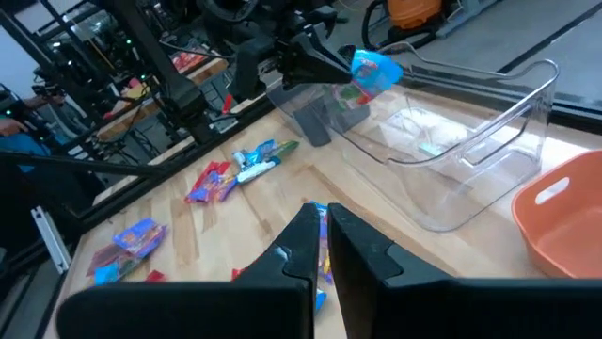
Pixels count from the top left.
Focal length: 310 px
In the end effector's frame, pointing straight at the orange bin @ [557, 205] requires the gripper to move down.
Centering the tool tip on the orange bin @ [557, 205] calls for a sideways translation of 20 centimeters right.
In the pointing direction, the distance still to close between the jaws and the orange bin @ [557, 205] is 13 centimeters.
